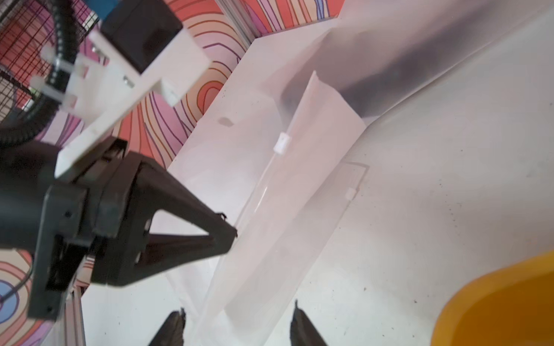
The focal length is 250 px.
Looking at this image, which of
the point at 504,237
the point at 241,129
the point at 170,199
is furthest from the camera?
the point at 241,129

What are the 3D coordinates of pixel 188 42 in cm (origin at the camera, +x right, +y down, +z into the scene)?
(-4.6, -6.2, 12.5)

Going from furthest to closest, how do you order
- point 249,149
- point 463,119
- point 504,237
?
point 249,149 → point 463,119 → point 504,237

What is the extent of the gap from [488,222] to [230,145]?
350mm

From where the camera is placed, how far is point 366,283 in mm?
232

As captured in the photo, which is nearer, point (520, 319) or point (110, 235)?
point (110, 235)

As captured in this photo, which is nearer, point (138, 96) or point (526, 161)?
point (138, 96)

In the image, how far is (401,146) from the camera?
0.284 m

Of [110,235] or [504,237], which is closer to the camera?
[110,235]

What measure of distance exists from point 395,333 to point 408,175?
0.130m

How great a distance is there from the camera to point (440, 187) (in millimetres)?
244

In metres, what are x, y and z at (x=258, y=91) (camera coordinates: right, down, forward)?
(-0.041, -0.150, 0.501)

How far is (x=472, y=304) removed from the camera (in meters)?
0.139

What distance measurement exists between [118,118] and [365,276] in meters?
0.225

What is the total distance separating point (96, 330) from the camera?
388 millimetres

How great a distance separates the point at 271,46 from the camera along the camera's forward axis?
1.895 feet

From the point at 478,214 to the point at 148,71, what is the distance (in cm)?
25.3

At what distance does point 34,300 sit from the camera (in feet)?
0.310

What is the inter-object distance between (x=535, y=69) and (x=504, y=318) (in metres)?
0.211

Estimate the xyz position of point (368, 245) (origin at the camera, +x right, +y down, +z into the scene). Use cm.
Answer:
(8.2, 6.3, 24.8)

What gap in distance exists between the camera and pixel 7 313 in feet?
1.388

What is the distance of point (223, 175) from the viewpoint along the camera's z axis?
0.418m

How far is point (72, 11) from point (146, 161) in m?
0.081
